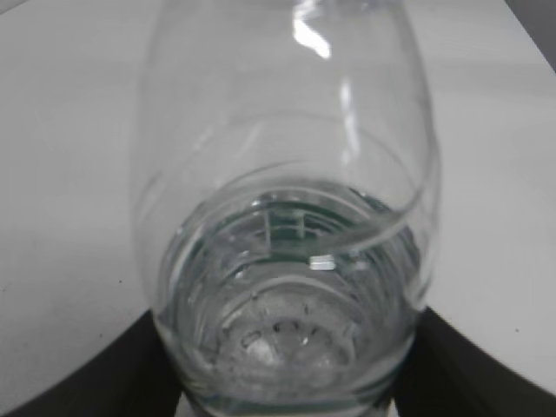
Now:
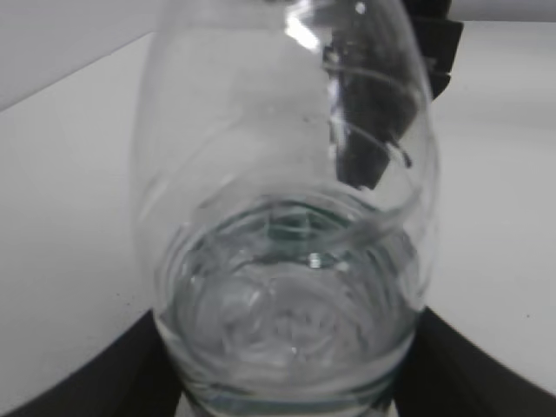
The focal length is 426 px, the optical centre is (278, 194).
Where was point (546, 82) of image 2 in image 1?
[441, 37]
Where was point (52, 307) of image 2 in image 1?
out of view
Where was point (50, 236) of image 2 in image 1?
out of view
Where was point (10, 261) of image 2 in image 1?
out of view
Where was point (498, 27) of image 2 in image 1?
out of view
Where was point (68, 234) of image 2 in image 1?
out of view
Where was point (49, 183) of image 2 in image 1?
out of view
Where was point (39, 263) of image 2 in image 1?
out of view
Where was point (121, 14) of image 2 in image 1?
out of view
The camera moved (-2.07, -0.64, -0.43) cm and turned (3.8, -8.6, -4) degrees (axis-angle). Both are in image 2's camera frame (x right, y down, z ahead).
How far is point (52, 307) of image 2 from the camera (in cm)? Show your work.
Same point in image 1: out of view, so can't triangulate
Depth by eye ≈ 22.4 cm
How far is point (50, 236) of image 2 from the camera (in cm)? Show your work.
Same point in image 1: out of view, so can't triangulate
Depth by eye ≈ 27.0 cm
